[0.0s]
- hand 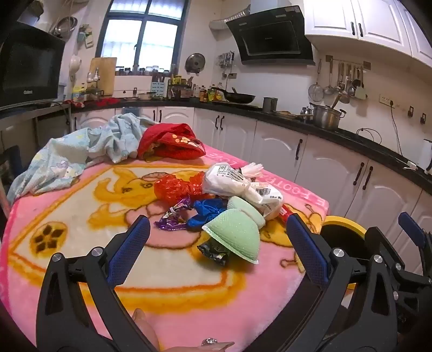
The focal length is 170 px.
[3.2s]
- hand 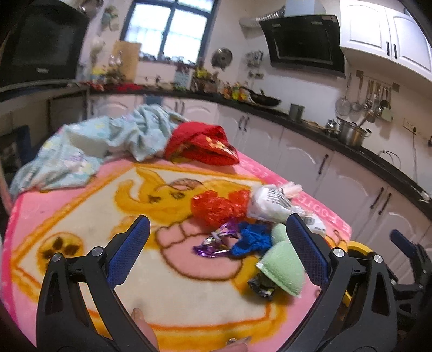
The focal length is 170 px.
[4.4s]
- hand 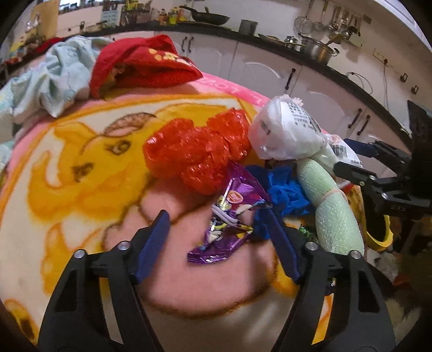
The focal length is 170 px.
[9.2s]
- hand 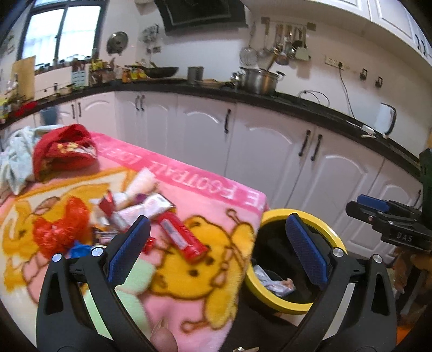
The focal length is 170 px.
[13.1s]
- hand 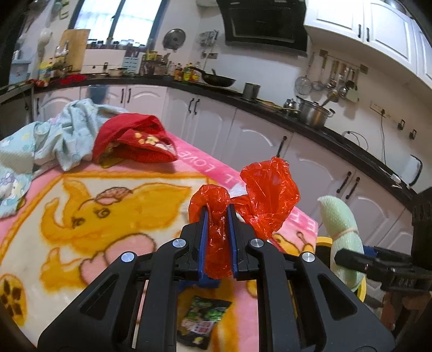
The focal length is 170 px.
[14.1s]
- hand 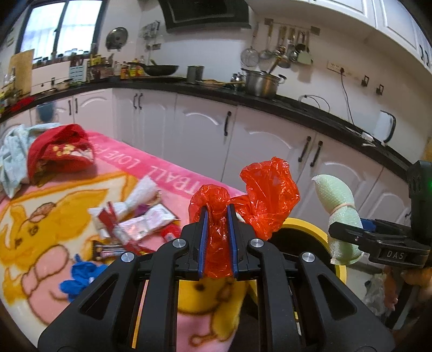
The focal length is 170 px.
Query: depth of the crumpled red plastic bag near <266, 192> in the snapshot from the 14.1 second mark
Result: 136 mm
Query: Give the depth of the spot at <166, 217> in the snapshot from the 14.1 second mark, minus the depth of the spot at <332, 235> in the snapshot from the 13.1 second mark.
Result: 97 mm
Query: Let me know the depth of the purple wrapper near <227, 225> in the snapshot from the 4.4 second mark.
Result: 114 mm
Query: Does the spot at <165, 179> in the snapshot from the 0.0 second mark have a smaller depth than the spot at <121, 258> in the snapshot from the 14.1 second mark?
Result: No
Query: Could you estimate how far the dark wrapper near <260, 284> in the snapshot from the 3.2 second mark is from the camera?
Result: 180 mm
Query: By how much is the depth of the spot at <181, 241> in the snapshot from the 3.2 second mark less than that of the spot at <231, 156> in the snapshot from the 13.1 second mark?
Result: 851 mm
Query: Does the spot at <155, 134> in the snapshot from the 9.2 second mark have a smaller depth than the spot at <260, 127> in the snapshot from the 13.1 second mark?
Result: No
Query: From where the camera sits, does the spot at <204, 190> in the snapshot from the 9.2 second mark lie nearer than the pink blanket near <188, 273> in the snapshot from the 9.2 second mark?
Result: No
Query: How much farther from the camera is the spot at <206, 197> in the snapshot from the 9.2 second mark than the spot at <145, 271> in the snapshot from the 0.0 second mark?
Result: 158 mm
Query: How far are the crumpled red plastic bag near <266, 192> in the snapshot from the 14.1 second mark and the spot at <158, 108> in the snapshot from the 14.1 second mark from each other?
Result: 1061 mm
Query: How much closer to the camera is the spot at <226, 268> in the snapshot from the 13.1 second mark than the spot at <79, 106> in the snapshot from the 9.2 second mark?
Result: 863 mm
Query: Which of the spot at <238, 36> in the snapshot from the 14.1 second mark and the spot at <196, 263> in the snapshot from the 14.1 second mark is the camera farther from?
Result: The spot at <238, 36> in the snapshot from the 14.1 second mark
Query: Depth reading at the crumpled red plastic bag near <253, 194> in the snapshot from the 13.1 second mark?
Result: 137 mm
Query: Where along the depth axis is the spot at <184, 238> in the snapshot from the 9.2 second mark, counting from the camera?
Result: 216 mm
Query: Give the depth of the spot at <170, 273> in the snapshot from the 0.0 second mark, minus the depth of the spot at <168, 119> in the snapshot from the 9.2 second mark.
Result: -837 mm
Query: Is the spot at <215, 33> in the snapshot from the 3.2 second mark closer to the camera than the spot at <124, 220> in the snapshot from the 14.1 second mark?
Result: No
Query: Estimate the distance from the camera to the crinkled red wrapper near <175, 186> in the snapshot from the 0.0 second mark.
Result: 306 mm
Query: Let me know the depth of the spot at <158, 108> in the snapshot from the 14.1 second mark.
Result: 1005 mm
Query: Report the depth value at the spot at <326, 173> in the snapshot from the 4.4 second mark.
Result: 148 mm
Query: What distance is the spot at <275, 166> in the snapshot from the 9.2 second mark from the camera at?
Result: 783 mm
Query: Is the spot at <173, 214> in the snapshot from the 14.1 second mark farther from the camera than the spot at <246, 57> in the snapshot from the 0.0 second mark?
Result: No
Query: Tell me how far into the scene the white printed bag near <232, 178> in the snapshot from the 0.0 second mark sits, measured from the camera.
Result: 306 mm
